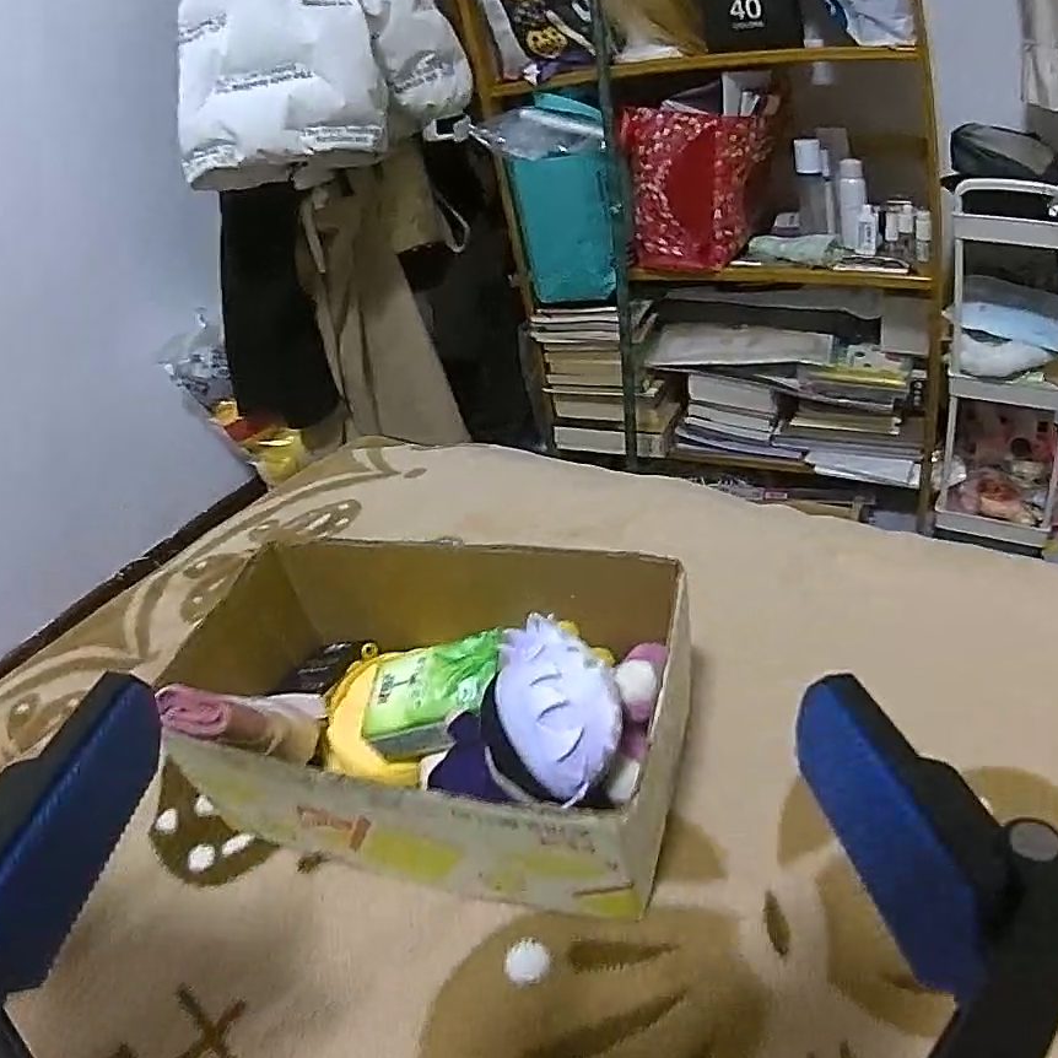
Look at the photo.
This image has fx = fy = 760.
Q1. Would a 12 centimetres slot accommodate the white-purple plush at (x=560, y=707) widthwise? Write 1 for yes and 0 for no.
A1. 1

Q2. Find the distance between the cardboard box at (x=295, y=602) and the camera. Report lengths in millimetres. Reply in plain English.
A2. From the lens, the cardboard box at (x=295, y=602) is about 460 millimetres away.

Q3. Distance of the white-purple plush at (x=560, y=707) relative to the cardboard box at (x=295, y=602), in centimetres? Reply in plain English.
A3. Going straight from the cardboard box at (x=295, y=602) to the white-purple plush at (x=560, y=707) covers 23.6 centimetres.

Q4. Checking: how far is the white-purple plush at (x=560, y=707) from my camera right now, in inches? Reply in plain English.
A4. Measured from the camera, the white-purple plush at (x=560, y=707) is 10.8 inches away.

